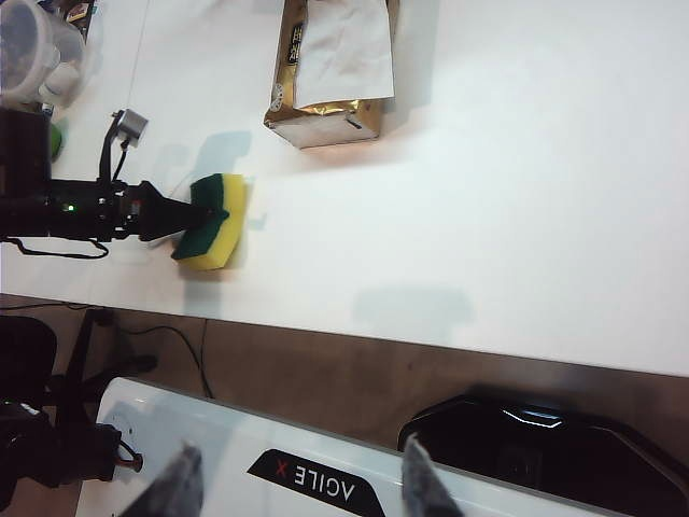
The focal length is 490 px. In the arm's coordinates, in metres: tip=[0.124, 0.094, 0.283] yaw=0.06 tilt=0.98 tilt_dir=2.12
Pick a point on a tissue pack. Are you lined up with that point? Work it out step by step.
Tissue pack: at (328, 75)
Where the gripper would land, going straight down: (673, 409)
Offset right in the image ≈ -0.158 m
Offset up in the image ≈ 0.267 m
Image right, in the arm's axes = (cos(yaw), sin(yaw)) = (cos(0.06), sin(0.06)) = (0.998, 0.060)
Image up, in the arm's axes = (-sin(yaw), cos(yaw)) = (-0.060, 0.998)
Move = offset right × image right + offset up × image up = -0.158 × (0.998, 0.060) + 0.267 × (-0.060, 0.998) = (-0.174, 0.257) m
Goal = tip + move = (0.124, 0.094) + (-0.174, 0.257) = (-0.050, 0.351) m
Length of the move = √((-0.174)² + 0.257²) = 0.310 m
Lined up (within 0.02 m)? 0.310 ≥ 0.02, so no
